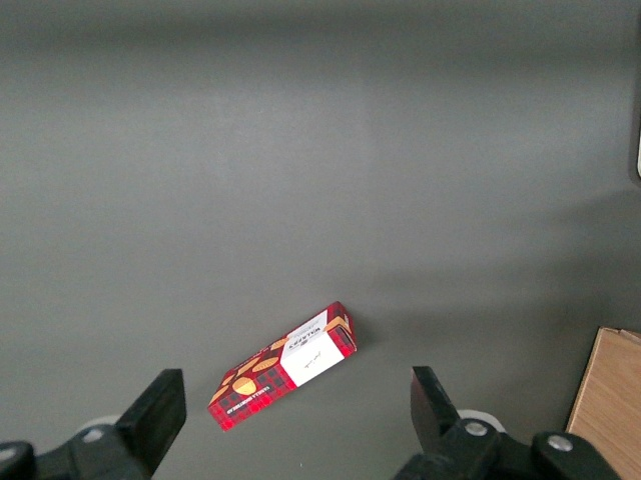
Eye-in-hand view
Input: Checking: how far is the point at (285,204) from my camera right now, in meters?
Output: 0.553 meters
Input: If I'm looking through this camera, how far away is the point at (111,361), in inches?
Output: 23.5 inches
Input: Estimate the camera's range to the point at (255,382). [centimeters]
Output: 49.7 centimeters
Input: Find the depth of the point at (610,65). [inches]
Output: 20.3 inches
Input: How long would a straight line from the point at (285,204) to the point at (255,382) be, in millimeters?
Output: 243 millimeters
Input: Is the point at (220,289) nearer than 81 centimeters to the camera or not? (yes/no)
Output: Yes
